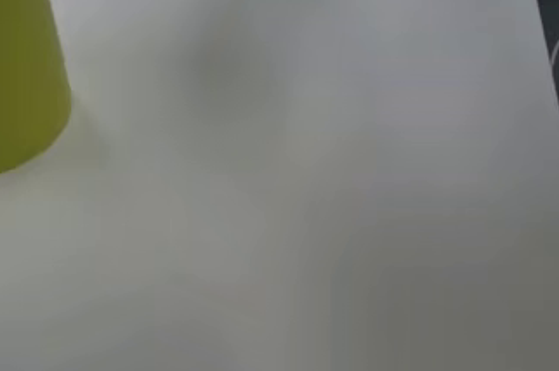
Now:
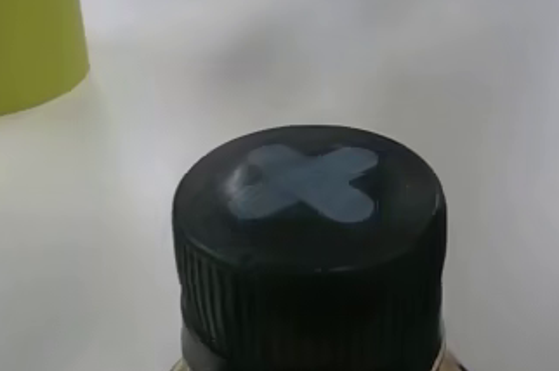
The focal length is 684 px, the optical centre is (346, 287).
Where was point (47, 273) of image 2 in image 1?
[172, 333]
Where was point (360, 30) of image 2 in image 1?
out of view
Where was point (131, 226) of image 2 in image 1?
[214, 272]
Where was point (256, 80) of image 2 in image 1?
[237, 80]
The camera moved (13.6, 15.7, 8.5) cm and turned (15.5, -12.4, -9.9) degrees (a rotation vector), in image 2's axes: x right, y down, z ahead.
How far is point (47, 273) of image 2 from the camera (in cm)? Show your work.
In image 1: (172, 333)
Lens distortion: small
With the camera's turn undone = (172, 333) rotated by (-15.5, 12.4, 9.9) degrees = (297, 503)
Parallax in x = 297 - 47 = 250 px
Pixels from centre = 297 - 346 = -49 px
Depth = (focal length · move right - pixels from centre · move ahead) / parallax = (684 · 13.6 - (-49) · 8.5) / 250 = (9302.4 - (-416.5)) / 250 = 9718.9 / 250 = 38.9 cm
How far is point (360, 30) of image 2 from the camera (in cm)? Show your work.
In image 1: out of view, so can't triangulate
Estimated depth ≈ 66.1 cm
